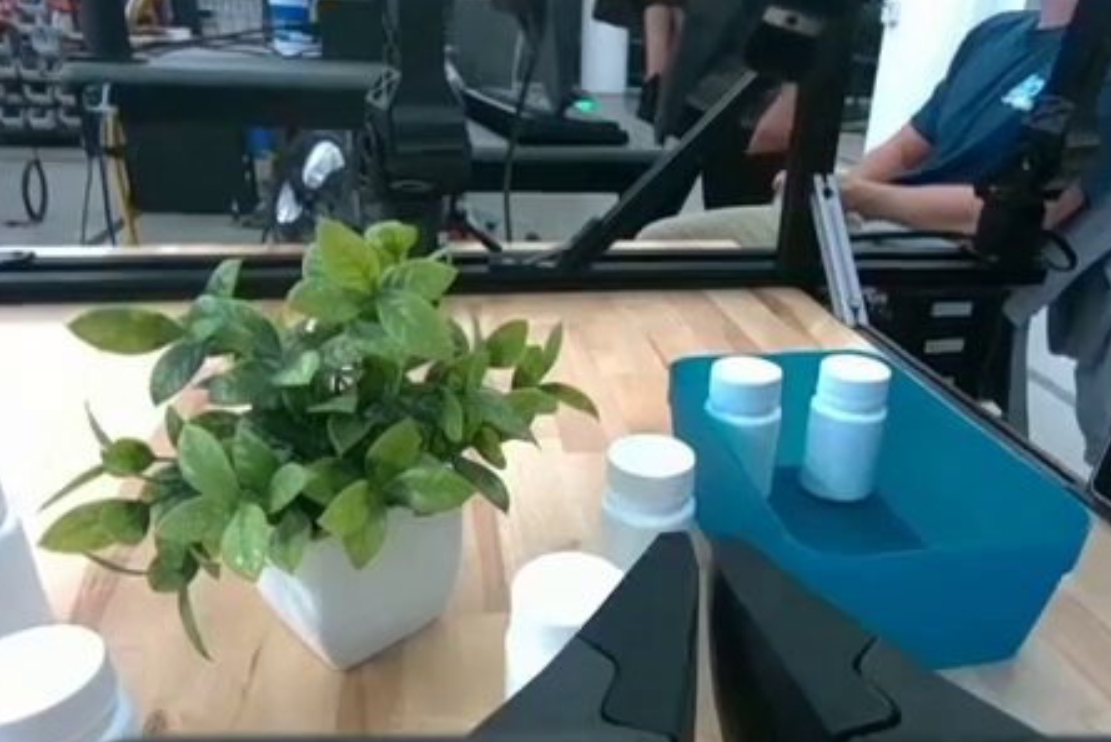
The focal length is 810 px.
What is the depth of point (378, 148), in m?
0.657
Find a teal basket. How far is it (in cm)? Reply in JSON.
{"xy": [939, 558], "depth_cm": 29.2}
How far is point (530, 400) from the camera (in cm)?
29.0
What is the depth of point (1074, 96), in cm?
74.4
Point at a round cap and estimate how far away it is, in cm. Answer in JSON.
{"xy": [31, 693], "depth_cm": 19.4}
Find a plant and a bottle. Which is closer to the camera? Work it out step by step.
Plant: pixel (348, 418), depth ≈ 24.9 cm
Bottle: pixel (852, 385), depth ≈ 41.9 cm
Compare the depths: 24.9 < 41.9
Answer: plant
